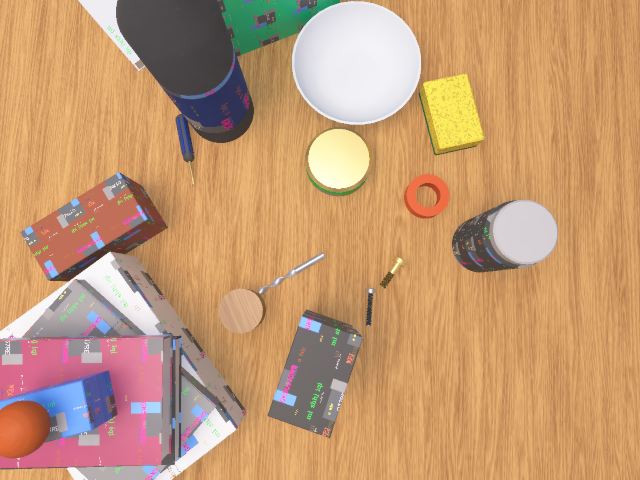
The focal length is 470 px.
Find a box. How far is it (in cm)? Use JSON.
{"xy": [74, 404], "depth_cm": 39.9}
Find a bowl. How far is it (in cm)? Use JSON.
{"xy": [356, 62], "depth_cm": 64.6}
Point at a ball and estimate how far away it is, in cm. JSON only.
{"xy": [23, 428], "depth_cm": 36.0}
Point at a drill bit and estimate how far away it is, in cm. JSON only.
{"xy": [293, 272], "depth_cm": 61.2}
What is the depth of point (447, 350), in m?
0.609
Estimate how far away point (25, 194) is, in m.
0.629
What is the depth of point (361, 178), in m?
0.597
